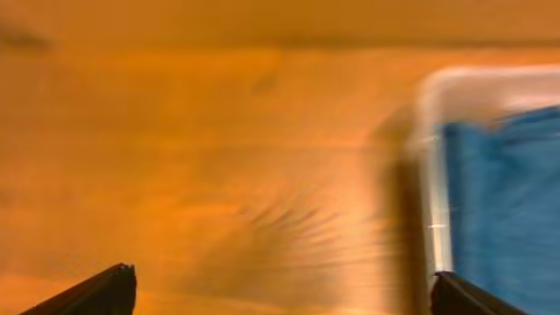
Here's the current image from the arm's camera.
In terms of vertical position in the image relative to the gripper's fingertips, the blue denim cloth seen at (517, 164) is further up.
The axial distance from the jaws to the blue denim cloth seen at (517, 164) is 19.9 centimetres.
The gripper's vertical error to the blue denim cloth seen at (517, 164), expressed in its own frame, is 5.0 centimetres down.
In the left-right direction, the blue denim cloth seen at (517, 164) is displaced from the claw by 22.6 centimetres right.
